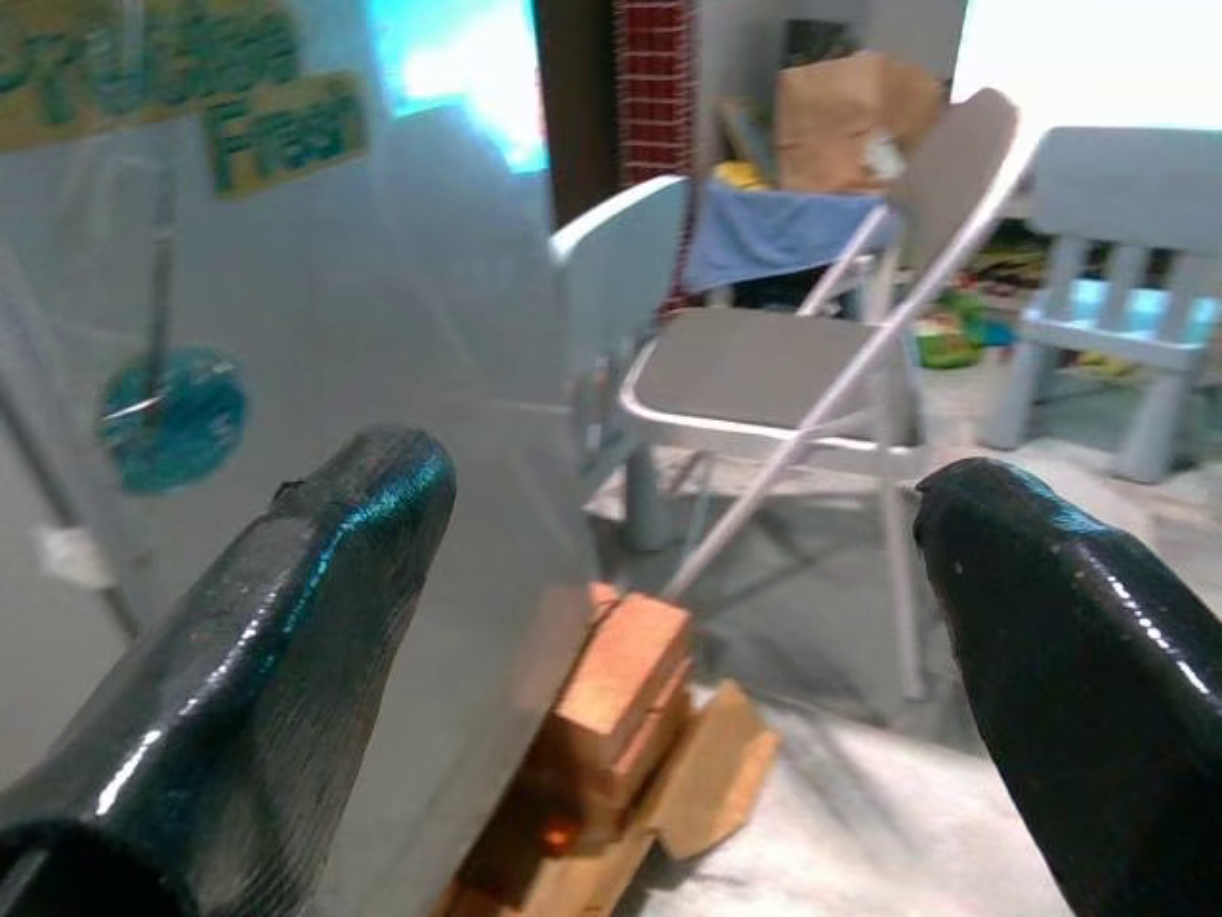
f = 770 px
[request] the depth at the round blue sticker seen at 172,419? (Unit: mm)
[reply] 355
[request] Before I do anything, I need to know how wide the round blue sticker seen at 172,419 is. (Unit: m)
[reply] 0.070
